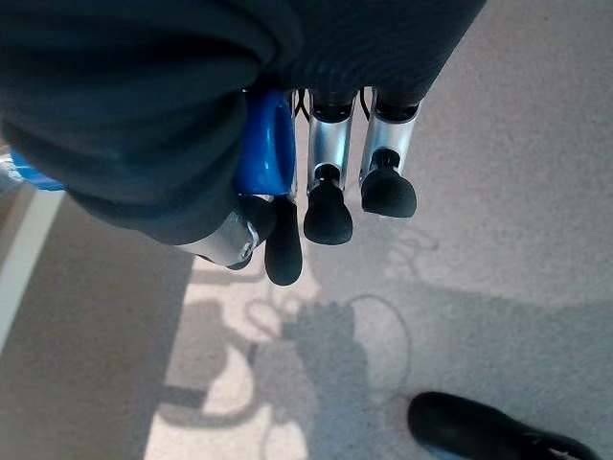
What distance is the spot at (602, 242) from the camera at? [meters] approximately 0.401 meters
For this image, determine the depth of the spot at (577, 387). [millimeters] approximately 368 millimeters
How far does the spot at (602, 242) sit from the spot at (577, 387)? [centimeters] approximately 19.3 centimeters
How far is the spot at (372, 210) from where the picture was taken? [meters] approximately 0.129 meters
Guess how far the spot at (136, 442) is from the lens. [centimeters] approximately 38.9 centimeters
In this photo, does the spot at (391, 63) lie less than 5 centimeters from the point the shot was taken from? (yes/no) no
